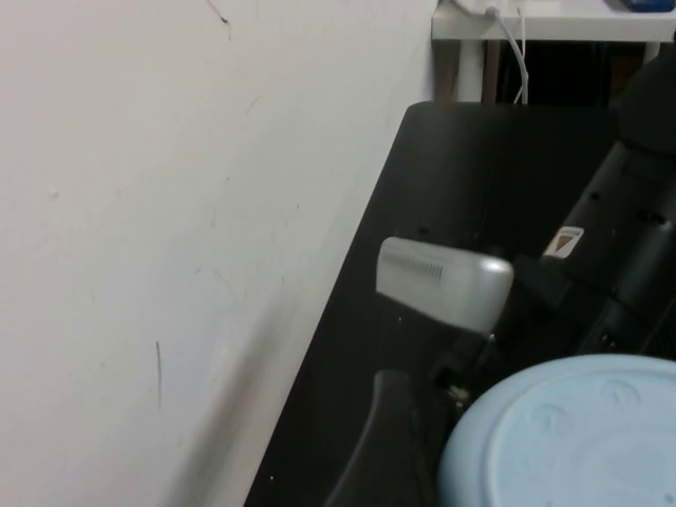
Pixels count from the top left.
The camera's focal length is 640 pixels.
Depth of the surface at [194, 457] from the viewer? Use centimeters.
About 26.9 centimeters.

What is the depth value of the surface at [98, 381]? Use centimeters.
About 19.4 centimeters.

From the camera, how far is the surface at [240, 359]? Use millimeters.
About 303 millimeters.

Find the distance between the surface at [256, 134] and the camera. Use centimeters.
About 28.8 centimeters.

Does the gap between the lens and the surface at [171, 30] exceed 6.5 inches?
Yep.

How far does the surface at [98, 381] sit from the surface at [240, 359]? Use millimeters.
About 113 millimeters.

